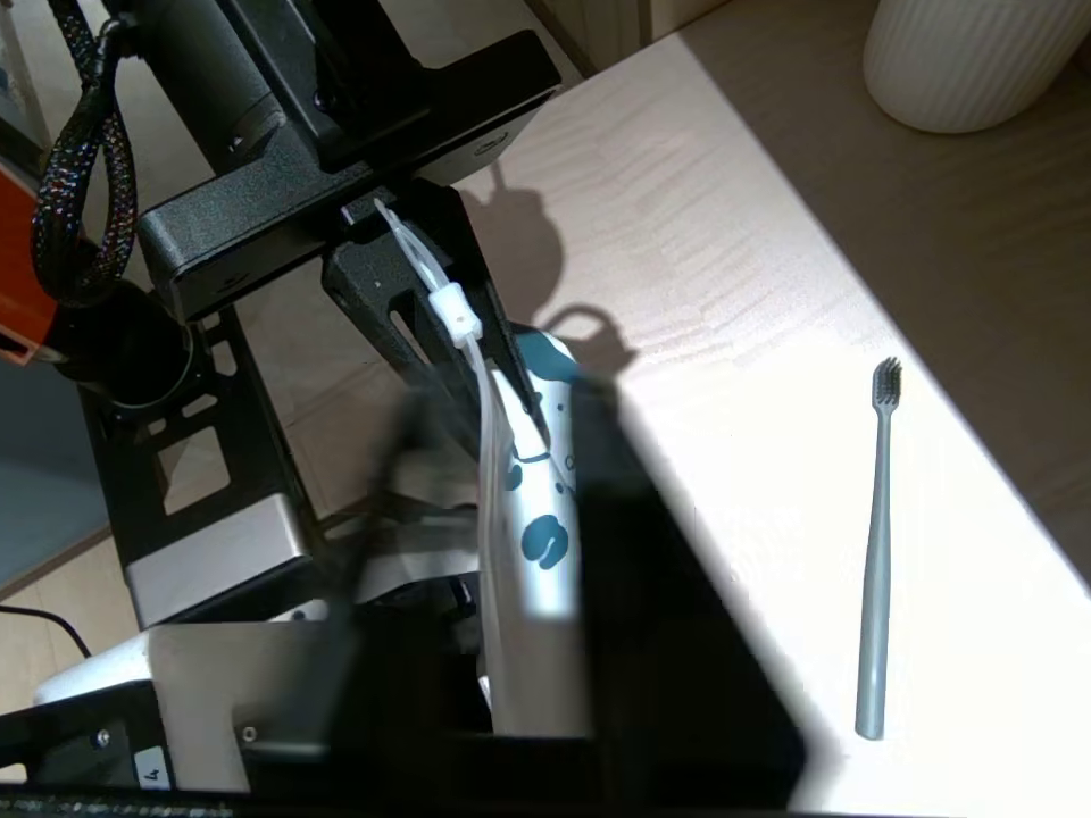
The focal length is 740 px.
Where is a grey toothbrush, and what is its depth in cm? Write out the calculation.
Pixel: (874, 544)
Endpoints: (869, 740), (888, 358)
Span in the image = √((888 − 869)² + (740 − 358)²) = 382 px
Actual span ≈ 17.9 cm
Distance = focal length × actual span / span in the image = 740 × 17.9 / 382 = 34.7 cm
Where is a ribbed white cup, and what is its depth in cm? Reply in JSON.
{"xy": [964, 57], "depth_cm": 34.9}
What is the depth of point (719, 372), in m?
0.39
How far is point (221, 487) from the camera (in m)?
0.57
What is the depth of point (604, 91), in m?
0.46
